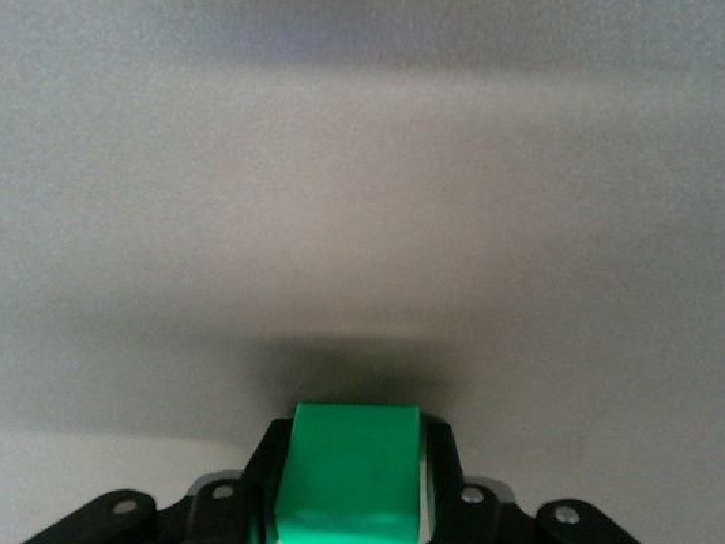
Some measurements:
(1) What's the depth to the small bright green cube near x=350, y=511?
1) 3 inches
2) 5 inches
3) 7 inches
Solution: 2
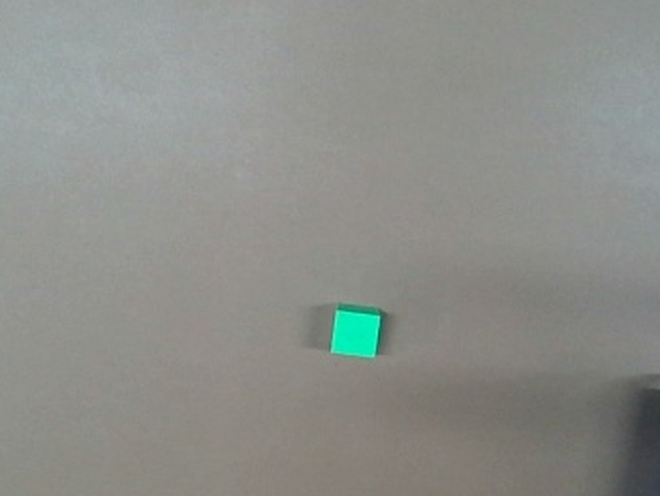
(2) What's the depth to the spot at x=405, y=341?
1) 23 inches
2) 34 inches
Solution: 1
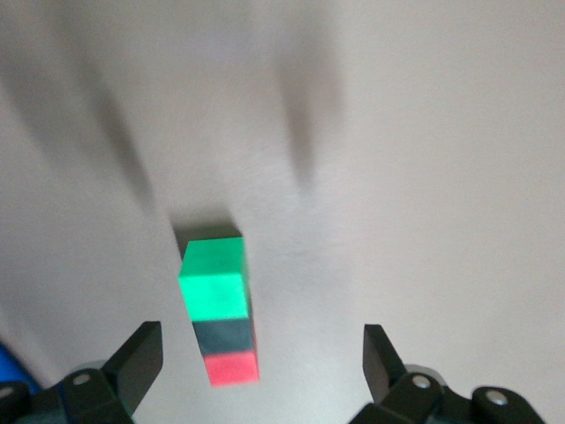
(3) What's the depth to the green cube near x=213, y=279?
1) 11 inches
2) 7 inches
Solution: 2
